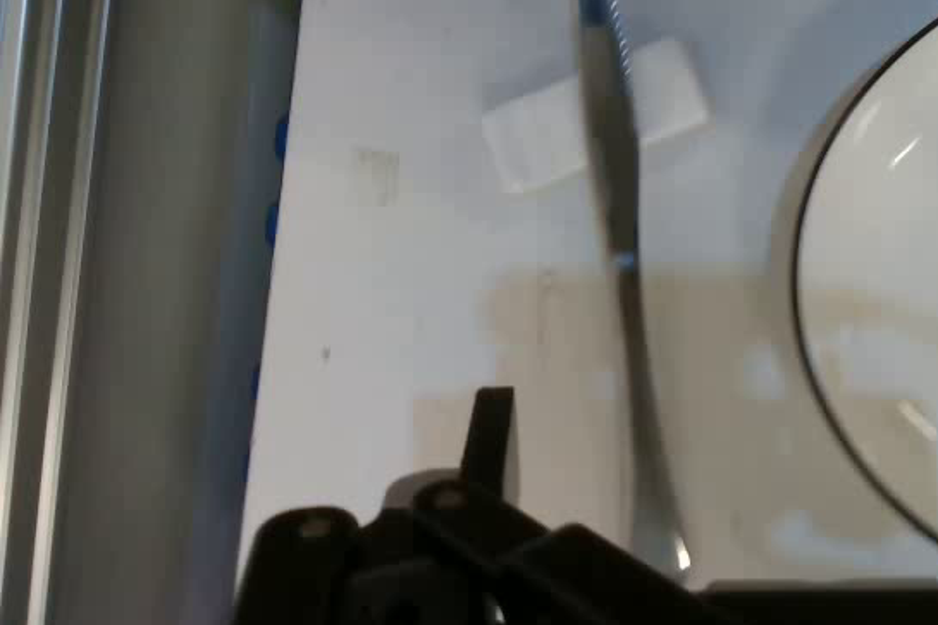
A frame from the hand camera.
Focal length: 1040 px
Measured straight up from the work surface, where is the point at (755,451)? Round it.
0 cm.
